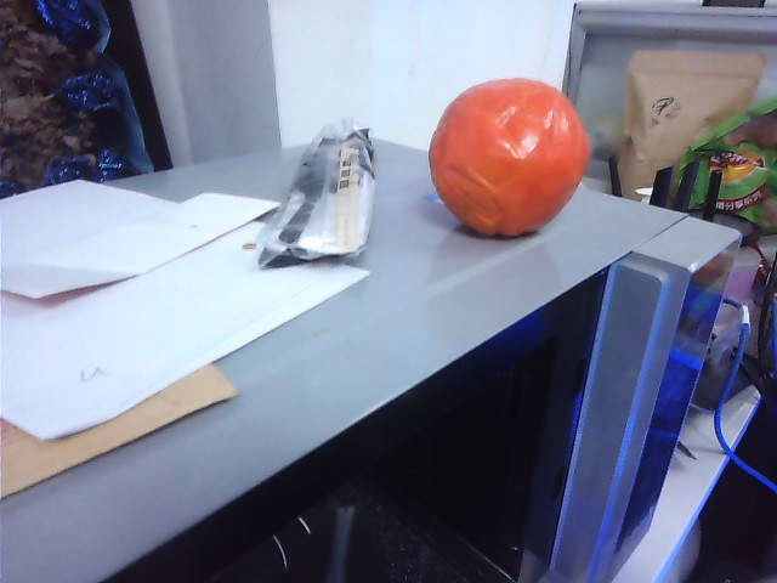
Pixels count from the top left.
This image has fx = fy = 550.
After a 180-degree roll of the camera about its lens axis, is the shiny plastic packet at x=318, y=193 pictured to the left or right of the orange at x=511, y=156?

right

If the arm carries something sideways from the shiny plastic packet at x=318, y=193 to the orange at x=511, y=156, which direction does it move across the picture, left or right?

right

